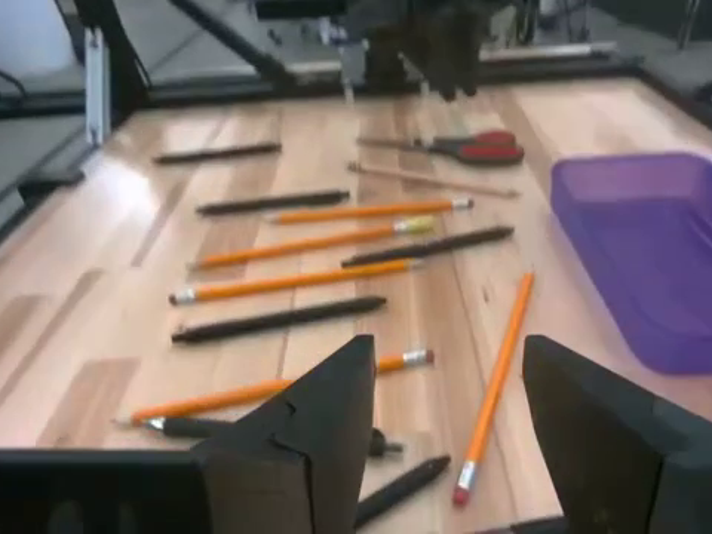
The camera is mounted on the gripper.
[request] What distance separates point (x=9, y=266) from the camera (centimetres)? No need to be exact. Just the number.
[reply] 42
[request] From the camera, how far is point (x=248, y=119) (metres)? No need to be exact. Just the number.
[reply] 0.65
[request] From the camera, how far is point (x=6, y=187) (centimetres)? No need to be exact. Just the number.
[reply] 55
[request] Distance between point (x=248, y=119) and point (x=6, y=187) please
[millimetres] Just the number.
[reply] 273
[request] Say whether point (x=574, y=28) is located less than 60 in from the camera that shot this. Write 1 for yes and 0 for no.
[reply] 0
